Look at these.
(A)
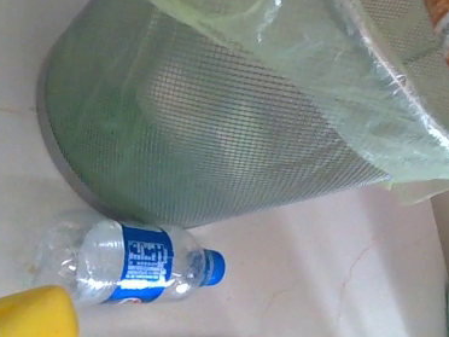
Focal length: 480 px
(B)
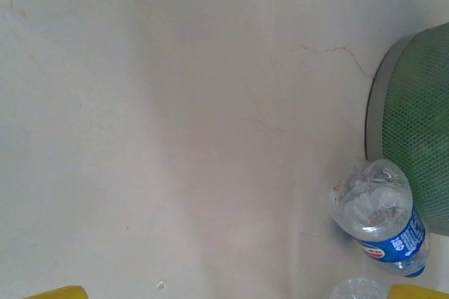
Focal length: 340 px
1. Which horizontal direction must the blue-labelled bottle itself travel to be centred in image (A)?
right
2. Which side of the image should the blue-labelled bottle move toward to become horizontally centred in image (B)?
left
